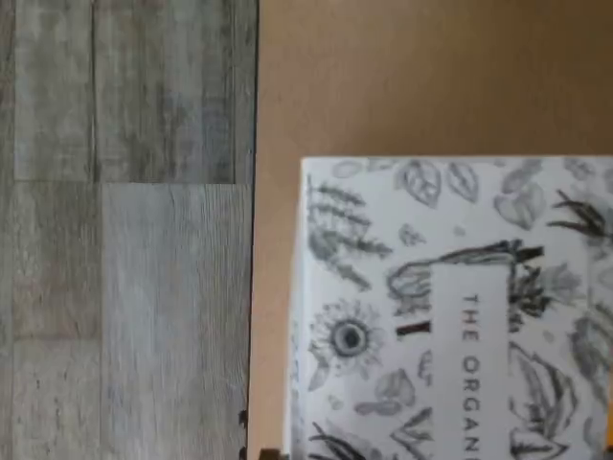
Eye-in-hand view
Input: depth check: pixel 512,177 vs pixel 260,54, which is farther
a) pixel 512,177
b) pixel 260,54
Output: b
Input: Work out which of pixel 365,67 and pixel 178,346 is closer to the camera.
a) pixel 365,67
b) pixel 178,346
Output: a
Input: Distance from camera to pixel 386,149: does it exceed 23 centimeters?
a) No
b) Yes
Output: b
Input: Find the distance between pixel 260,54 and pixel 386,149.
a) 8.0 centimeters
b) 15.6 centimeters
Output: a
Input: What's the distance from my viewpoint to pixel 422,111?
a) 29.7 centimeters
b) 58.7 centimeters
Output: a
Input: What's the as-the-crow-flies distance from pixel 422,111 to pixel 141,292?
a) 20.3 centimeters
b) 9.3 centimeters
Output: a
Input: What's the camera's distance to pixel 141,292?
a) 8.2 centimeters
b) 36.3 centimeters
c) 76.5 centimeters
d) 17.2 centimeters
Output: b
